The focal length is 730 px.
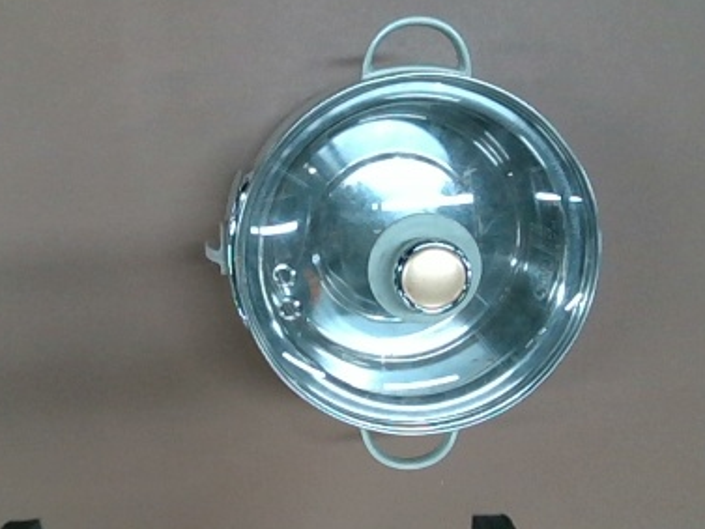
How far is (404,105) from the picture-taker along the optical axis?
491 millimetres

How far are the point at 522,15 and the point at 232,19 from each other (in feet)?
0.762

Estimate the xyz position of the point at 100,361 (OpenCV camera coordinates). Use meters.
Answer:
(-0.216, 0.083, 0.605)

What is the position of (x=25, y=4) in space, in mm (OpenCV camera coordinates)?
(-258, -205, 553)

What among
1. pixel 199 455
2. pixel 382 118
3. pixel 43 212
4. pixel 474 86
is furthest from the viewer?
pixel 199 455

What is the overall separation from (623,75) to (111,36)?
0.416 meters

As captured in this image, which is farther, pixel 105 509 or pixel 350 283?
pixel 105 509

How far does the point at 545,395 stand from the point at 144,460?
1.166ft

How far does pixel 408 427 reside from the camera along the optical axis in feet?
1.620

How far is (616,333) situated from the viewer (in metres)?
0.641

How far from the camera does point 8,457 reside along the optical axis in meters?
0.611

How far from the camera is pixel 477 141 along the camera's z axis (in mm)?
537

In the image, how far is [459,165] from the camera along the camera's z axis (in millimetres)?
572

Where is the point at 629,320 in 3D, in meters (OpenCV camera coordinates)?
(0.238, 0.049, 0.640)

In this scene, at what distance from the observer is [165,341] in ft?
1.992

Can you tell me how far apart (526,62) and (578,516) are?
1.328 ft

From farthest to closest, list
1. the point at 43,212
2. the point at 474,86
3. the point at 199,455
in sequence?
the point at 199,455
the point at 43,212
the point at 474,86

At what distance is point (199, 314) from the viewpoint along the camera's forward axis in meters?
0.606

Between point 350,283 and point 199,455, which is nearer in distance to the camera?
point 350,283

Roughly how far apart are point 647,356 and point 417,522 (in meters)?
0.251

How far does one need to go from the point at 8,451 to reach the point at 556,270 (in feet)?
1.571

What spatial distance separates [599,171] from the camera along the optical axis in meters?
0.616

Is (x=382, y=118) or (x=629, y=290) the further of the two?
(x=629, y=290)
